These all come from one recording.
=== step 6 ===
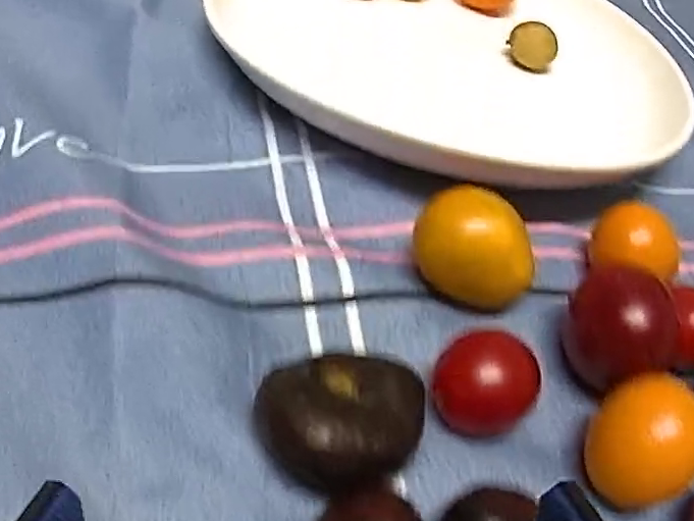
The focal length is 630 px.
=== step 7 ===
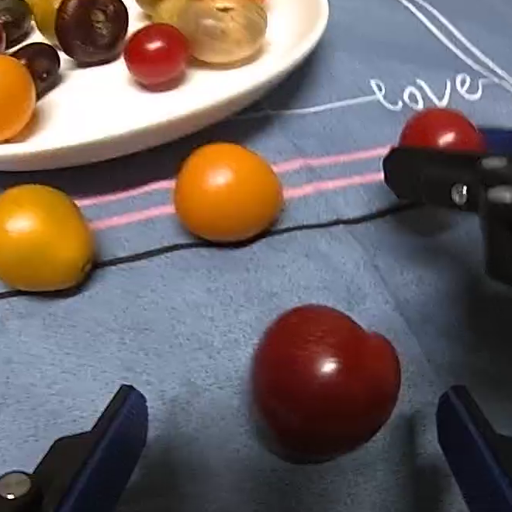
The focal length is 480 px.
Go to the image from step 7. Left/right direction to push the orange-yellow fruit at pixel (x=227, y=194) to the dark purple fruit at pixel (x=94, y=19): left.
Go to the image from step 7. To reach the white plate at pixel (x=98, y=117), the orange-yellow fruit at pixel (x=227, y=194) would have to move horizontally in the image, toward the left.
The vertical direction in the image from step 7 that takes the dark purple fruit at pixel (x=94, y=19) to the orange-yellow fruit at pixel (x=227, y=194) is down.
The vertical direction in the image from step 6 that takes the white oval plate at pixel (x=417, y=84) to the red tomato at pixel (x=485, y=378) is down.
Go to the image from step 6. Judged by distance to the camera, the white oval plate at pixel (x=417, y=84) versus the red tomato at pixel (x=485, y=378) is farther.
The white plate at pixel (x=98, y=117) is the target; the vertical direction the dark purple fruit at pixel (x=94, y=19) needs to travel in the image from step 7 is down.
